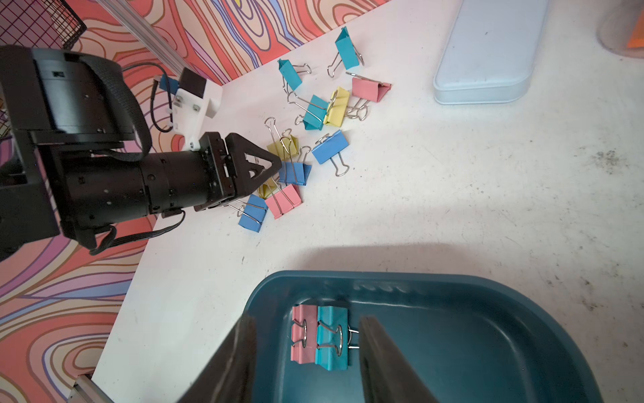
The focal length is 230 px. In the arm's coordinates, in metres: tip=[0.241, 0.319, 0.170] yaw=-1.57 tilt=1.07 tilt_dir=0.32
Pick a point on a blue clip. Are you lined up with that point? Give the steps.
Blue clip: pixel (332, 354)
Where the gripper would land if lowered straight down: (394, 337)
Error right in the image ~ -0.054 m
Error up in the image ~ -0.014 m
Image right, in the arm's axes = (cos(yaw), sin(yaw)) = (cos(-1.57), sin(-1.57)) = (0.001, -1.000)
Image up, in the arm's axes = (-sin(yaw), cos(yaw)) = (1.000, 0.001)
Move = error right * image right + error up * image up = -0.054 * (0.001, -1.000) + (-0.014) * (1.000, 0.001) = (-0.014, 0.054) m
New position = tip + move = (0.241, 0.319) + (-0.014, 0.054) = (0.227, 0.373) m
Distance to move = sqrt((-0.014)**2 + 0.054**2) = 0.056 m
Lined up (within 0.02 m)? 0.056 >= 0.02, so no
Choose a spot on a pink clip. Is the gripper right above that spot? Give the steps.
Pink clip: pixel (305, 312)
Where the gripper would land if lowered straight down: (394, 337)
Error right in the image ~ -0.083 m
Error up in the image ~ 0.021 m
Image right, in the arm's axes = (cos(yaw), sin(yaw)) = (cos(-1.57), sin(-1.57)) = (0.001, -1.000)
Image up, in the arm's axes = (-sin(yaw), cos(yaw)) = (1.000, 0.001)
Move = error right * image right + error up * image up = -0.083 * (0.001, -1.000) + 0.021 * (1.000, 0.001) = (0.021, 0.083) m
New position = tip + move = (0.241, 0.319) + (0.021, 0.083) = (0.262, 0.402) m
Distance to move = sqrt(0.021**2 + 0.083**2) = 0.086 m
Lined up (within 0.02 m)? 0.086 >= 0.02, so no
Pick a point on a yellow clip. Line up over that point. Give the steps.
Yellow clip: pixel (338, 102)
Where the gripper would land if lowered straight down: (394, 337)
Error right in the image ~ -0.027 m
Error up in the image ~ 0.298 m
Image right, in the arm's axes = (cos(yaw), sin(yaw)) = (cos(-1.57), sin(-1.57)) = (0.001, -1.000)
Image up, in the arm's axes = (-sin(yaw), cos(yaw)) = (1.000, 0.001)
Move = error right * image right + error up * image up = -0.027 * (0.001, -1.000) + 0.298 * (1.000, 0.001) = (0.298, 0.027) m
New position = tip + move = (0.241, 0.319) + (0.298, 0.027) = (0.539, 0.346) m
Distance to move = sqrt(0.298**2 + 0.027**2) = 0.299 m
Lined up before moving (within 0.02 m)? 0.299 >= 0.02, so no
